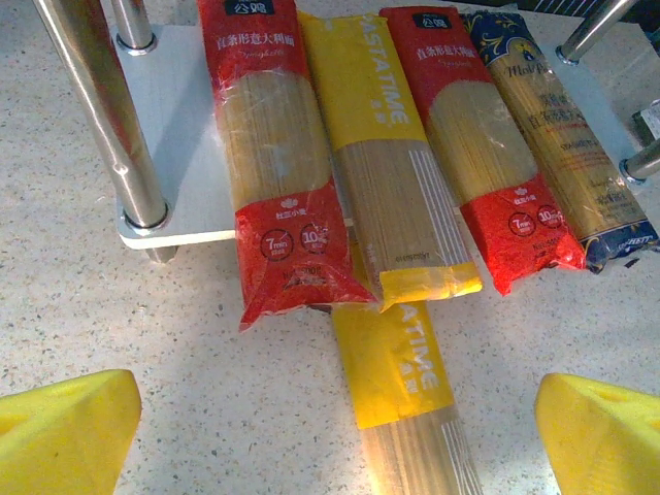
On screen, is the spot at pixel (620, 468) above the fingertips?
No

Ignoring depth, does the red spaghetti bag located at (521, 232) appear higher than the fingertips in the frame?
Yes

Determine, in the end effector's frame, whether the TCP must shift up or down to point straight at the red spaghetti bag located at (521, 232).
Down

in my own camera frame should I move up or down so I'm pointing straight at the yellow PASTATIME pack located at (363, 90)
Up

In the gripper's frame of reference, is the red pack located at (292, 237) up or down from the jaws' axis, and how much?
1.3 inches down

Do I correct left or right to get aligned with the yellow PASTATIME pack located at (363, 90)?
Right

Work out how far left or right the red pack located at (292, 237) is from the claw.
1.1 inches left

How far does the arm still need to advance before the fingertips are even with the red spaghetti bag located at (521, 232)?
8.5 inches

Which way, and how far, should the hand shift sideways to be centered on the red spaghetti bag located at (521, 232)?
5.6 inches right

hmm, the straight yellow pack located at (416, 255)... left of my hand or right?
Right

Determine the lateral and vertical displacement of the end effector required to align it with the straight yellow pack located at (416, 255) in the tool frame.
2.2 inches right; 2.3 inches down

